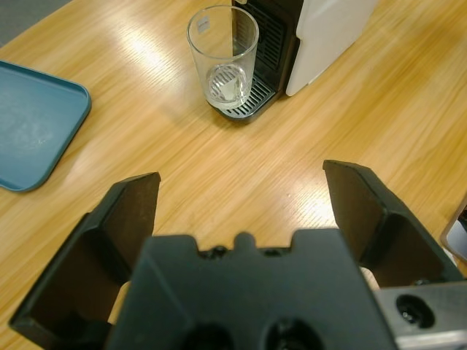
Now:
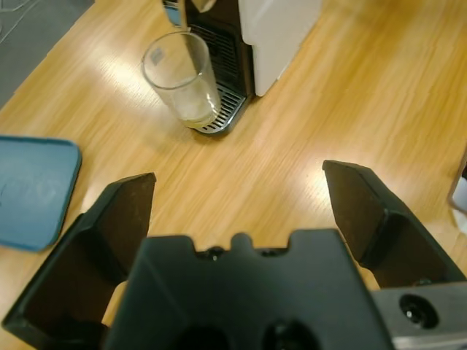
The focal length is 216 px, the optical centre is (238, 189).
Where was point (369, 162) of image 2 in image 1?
hidden
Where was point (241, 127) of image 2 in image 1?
[263, 121]
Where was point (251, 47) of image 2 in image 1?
[299, 41]
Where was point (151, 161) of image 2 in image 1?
[165, 130]
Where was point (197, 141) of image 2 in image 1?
[215, 123]
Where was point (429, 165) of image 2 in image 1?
[431, 201]
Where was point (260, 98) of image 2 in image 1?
[288, 97]
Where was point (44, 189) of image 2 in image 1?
[42, 130]
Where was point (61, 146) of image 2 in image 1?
[71, 91]
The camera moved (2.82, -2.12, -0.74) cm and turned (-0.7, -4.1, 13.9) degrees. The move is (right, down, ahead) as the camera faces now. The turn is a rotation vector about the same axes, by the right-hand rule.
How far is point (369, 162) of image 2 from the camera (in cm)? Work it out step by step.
In image 1: hidden, so can't triangulate
Estimated depth ≈ 28.4 cm
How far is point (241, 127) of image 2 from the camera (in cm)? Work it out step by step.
In image 1: (263, 121)
Lens distortion: small
With the camera's turn undone = (263, 121) rotated by (0.7, 4.1, -13.9) degrees = (261, 112)
Shift in x = 261 − 241 = 20 px
Pixels from centre = 261 − 238 = 23 px
Depth = (focal length × move right − pixels from centre × move ahead) ÷ shift = (216 × 2.82 − 23 × (-0.74)) ÷ 20 = (609.12 − (-17.02)) ÷ 20 = 626.14 ÷ 20 = 31.3 cm
